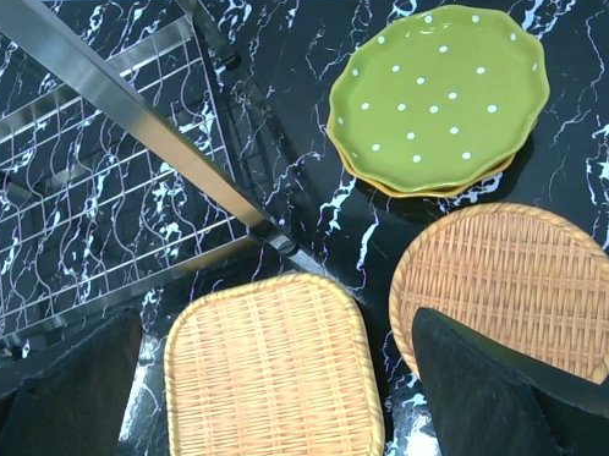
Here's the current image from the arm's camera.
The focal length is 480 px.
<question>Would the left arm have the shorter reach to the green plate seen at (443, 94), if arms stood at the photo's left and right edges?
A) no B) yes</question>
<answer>A</answer>
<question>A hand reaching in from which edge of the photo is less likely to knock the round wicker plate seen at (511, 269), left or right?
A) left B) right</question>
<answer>A</answer>
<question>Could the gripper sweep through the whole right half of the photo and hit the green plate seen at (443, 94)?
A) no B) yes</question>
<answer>B</answer>
